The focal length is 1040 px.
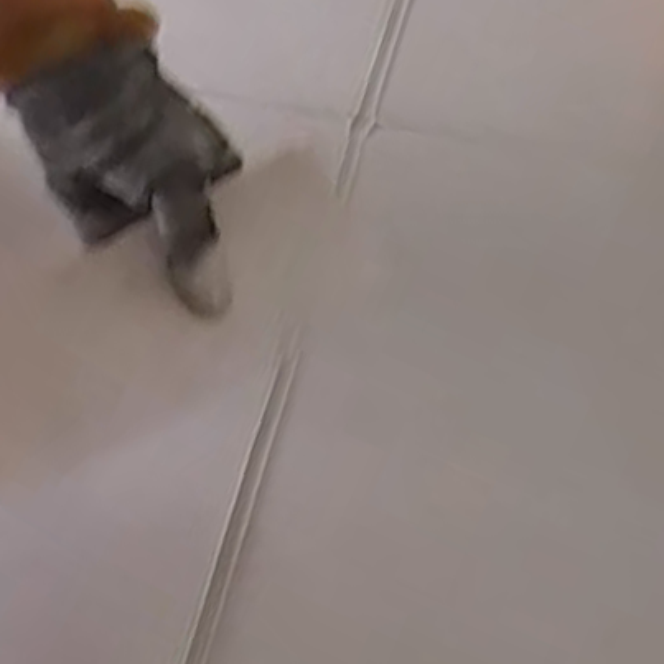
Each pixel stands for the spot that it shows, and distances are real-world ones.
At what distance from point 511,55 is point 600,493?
54.3 cm

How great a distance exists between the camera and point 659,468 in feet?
2.03

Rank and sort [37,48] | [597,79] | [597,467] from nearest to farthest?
[37,48] < [597,467] < [597,79]

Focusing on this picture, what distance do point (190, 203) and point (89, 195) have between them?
0.161ft

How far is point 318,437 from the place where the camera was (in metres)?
0.61

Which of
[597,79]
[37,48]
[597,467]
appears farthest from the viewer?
[597,79]

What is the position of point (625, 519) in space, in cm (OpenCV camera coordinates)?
(17.1, 11.0, 60.8)

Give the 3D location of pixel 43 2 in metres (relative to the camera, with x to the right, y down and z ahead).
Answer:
(-0.106, -0.120, 0.383)

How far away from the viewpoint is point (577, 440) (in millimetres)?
629

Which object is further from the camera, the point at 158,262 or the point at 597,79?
the point at 597,79

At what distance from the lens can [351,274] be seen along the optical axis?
64.7 centimetres

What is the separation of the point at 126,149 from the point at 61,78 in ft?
0.11

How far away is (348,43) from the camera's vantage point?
2.901ft

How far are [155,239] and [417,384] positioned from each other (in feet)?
0.85

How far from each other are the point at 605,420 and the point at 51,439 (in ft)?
1.21

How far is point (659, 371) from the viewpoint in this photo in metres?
0.65

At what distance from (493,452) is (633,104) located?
19.36 inches

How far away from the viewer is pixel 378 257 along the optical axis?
65.9 centimetres

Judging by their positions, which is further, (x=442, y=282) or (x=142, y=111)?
(x=442, y=282)

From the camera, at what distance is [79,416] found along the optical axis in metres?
0.39

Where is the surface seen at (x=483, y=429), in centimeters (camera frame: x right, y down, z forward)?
(9.1, 5.9, 62.5)

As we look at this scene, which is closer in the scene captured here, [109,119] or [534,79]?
[109,119]

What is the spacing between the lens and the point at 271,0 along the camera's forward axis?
2.981ft
